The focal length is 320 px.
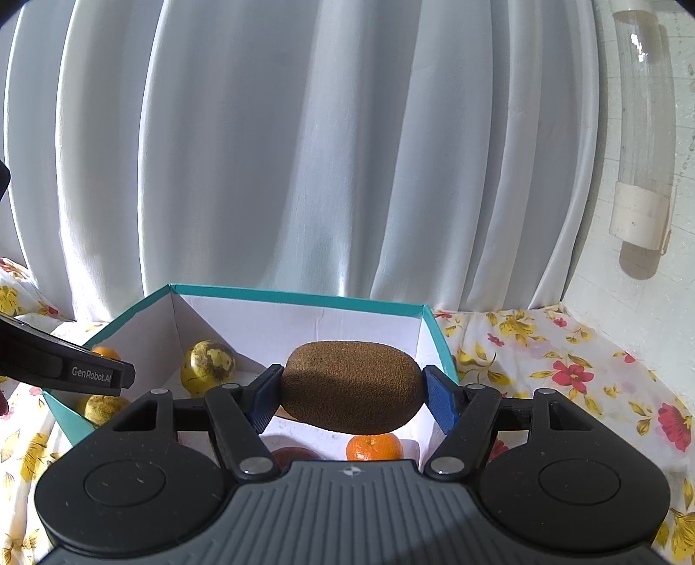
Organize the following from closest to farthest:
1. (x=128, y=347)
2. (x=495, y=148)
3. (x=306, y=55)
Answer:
1. (x=128, y=347)
2. (x=306, y=55)
3. (x=495, y=148)

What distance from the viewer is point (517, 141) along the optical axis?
1.259ft

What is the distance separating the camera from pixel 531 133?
0.382 m

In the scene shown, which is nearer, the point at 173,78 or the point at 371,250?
the point at 173,78

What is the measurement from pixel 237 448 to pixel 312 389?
0.194ft

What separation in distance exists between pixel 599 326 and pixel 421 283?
1.109 ft

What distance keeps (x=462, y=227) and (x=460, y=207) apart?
3.0cm

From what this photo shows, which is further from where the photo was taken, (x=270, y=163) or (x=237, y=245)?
(x=237, y=245)

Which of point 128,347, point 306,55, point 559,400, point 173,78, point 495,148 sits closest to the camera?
point 559,400

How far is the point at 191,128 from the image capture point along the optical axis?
326 millimetres

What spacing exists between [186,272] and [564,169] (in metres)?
0.609

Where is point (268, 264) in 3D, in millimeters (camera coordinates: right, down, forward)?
(-116, -40, 444)

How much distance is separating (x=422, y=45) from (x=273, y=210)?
11.84 inches

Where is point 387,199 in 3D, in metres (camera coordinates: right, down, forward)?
(0.047, -0.125, 0.420)

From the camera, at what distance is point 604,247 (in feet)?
1.407

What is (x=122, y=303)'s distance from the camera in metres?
0.410

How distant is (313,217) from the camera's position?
0.418 m

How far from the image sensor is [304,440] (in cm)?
27.1

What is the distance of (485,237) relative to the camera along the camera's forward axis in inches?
17.95

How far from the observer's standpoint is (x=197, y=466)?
0.169 ft

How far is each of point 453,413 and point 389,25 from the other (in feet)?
1.450

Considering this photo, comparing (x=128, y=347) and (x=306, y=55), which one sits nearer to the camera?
(x=128, y=347)

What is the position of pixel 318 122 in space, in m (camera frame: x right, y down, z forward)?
(-0.042, -0.211, 0.362)
